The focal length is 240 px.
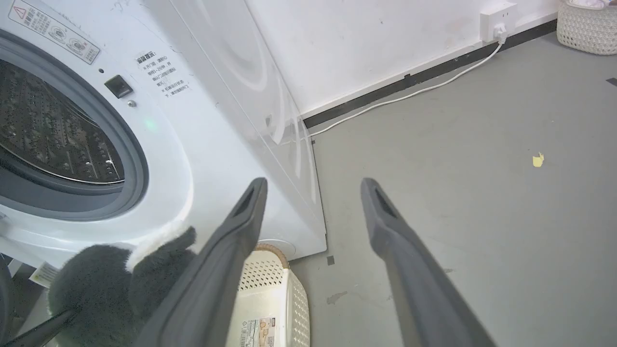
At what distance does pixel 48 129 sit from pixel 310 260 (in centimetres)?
62.5

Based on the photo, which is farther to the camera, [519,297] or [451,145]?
[451,145]

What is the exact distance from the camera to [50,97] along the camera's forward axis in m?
0.47

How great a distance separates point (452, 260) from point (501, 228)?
4.47 inches

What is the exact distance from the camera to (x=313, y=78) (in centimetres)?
78.8

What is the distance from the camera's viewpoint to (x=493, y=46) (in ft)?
2.44

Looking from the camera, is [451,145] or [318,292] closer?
[318,292]

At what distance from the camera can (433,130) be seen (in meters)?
0.67

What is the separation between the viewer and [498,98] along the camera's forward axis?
2.147ft

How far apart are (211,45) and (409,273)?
34.9 centimetres

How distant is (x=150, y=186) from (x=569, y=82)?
101.1 centimetres

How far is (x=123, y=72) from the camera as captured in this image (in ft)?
0.84

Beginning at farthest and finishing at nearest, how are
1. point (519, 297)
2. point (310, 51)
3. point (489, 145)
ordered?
point (310, 51) > point (489, 145) > point (519, 297)

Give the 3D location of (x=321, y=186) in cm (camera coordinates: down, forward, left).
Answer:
(4.9, 71.0, -4.3)

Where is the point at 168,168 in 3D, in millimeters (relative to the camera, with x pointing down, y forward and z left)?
(-3, 354, 209)

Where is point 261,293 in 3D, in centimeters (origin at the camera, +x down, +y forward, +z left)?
(28.4, 53.9, 10.3)

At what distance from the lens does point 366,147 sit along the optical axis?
74.1 cm

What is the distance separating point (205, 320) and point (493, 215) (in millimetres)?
577

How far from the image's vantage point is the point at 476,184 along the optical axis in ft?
1.71

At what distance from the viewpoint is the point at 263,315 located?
502 mm

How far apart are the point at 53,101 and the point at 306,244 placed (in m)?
0.61

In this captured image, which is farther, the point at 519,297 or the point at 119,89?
the point at 519,297

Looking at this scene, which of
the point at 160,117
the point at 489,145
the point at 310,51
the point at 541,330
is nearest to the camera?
the point at 160,117
